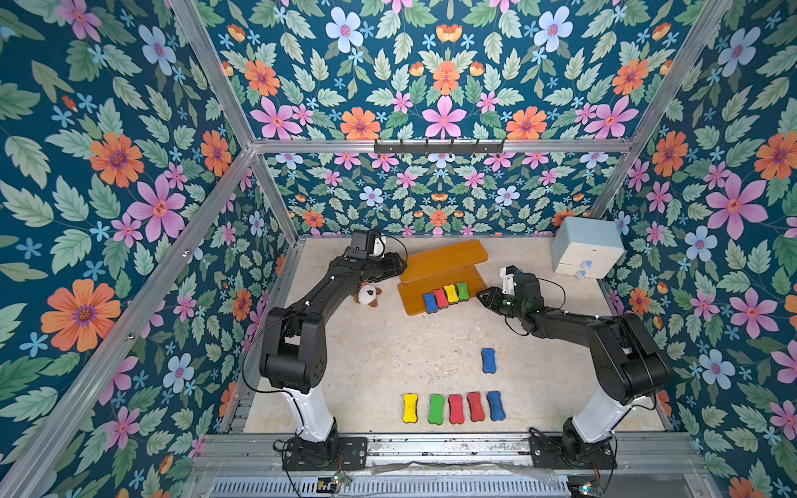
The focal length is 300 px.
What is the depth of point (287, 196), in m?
1.122
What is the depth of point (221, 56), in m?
0.778
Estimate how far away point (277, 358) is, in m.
0.503
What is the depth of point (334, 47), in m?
0.758
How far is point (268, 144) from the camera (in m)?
0.954
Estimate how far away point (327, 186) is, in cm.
109.0
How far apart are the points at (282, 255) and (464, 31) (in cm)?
97.7
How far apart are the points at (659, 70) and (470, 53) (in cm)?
51.0
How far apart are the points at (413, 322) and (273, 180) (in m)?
0.695
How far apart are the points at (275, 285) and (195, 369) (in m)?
0.419
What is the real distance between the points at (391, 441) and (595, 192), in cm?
106.0
